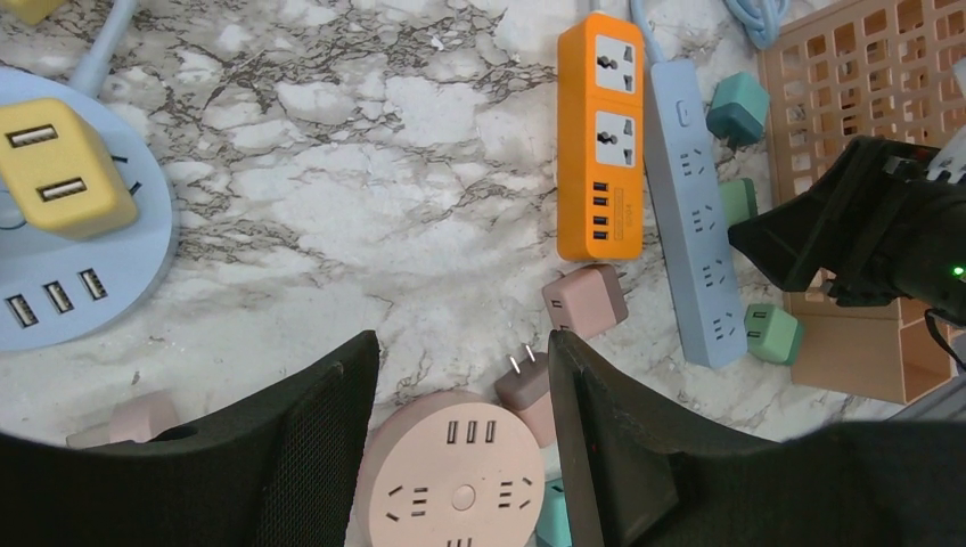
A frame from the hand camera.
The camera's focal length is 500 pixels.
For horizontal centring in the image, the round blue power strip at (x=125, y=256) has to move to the right.
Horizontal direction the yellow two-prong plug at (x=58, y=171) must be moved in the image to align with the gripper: right.
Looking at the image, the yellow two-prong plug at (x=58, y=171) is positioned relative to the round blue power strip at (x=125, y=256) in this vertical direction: up.
